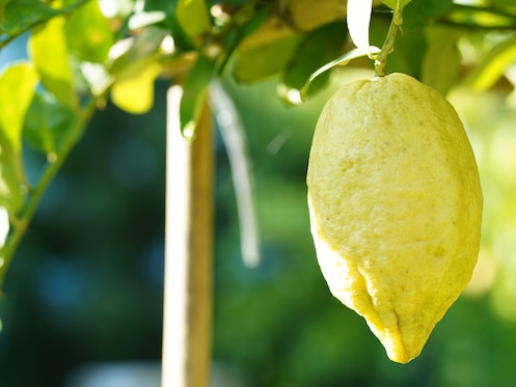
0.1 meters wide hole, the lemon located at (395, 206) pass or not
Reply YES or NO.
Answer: YES
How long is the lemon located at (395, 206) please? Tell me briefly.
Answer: Roughly 0.120 meters.
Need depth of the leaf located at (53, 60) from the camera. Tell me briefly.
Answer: Depth: 0.838 meters.
